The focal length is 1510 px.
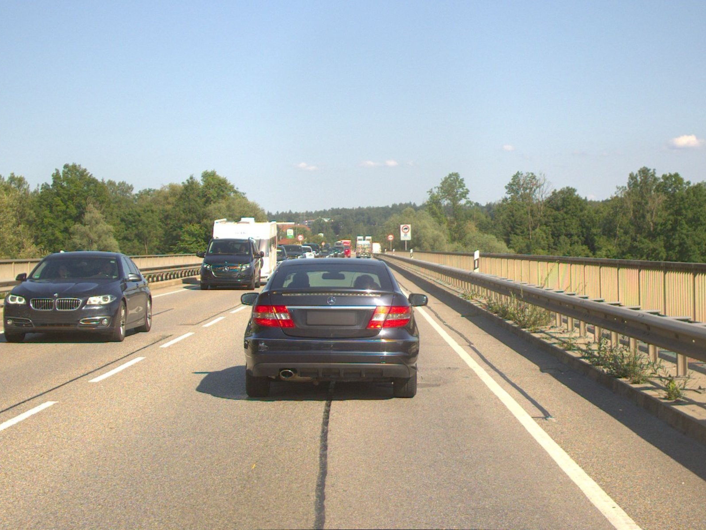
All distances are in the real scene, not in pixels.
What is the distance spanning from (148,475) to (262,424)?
304 centimetres

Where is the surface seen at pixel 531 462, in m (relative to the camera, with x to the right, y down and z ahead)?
(1.29, 1.42, 10.95)

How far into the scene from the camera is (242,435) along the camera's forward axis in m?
12.6

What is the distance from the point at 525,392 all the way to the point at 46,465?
6.82 meters

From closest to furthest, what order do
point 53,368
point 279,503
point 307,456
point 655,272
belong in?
point 279,503 → point 307,456 → point 53,368 → point 655,272

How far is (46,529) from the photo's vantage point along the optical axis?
8408mm

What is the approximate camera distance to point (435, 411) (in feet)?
47.6

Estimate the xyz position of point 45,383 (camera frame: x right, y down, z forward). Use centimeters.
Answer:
(-361, 138, 1775)

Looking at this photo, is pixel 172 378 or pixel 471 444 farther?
pixel 172 378

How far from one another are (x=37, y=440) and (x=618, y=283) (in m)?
15.7

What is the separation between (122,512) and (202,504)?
50 cm

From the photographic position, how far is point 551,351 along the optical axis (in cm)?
2151

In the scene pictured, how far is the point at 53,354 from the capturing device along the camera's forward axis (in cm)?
2232

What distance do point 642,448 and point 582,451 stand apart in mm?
504

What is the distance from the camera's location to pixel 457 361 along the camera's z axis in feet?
67.8

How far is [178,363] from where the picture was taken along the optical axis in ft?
68.1

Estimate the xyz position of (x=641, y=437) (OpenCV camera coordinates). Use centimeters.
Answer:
(238, 141, 1241)

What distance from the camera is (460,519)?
8.83 m

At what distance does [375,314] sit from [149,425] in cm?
225

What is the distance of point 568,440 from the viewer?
12.3 metres

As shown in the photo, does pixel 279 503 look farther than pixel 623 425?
No

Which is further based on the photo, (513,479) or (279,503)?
(513,479)

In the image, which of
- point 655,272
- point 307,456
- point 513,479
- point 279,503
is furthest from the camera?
point 655,272
